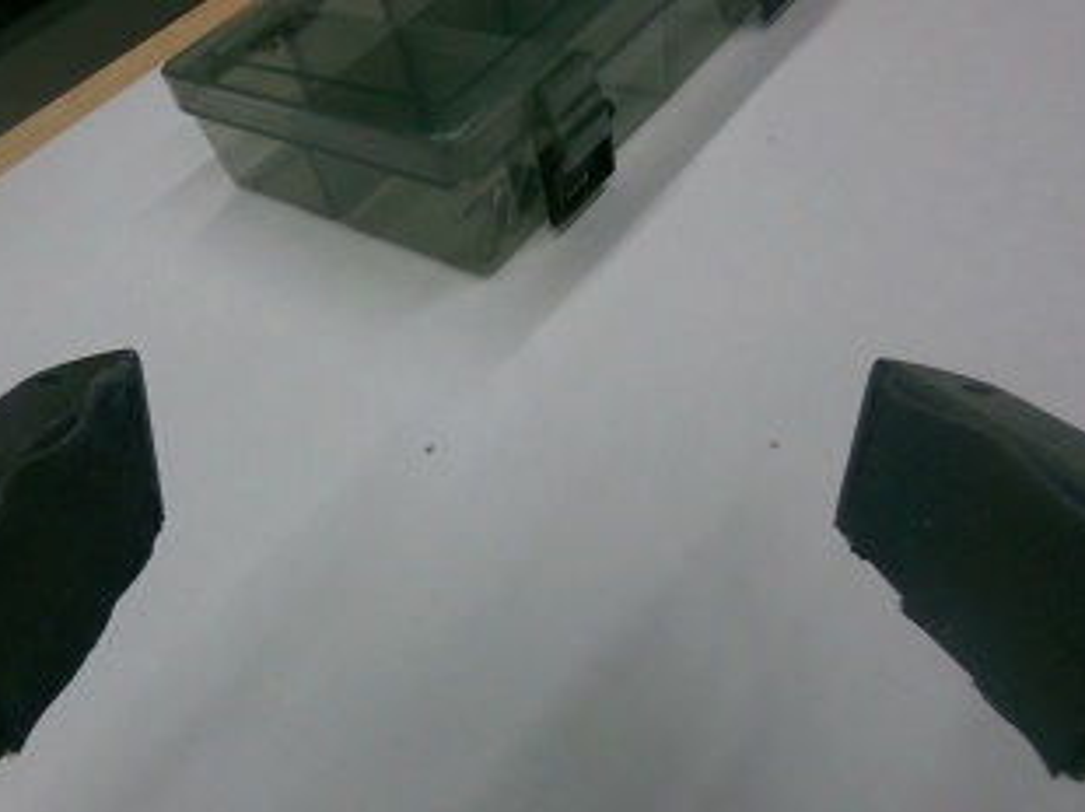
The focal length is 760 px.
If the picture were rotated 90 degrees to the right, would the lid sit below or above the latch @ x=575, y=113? above
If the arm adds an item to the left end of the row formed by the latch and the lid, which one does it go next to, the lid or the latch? the lid
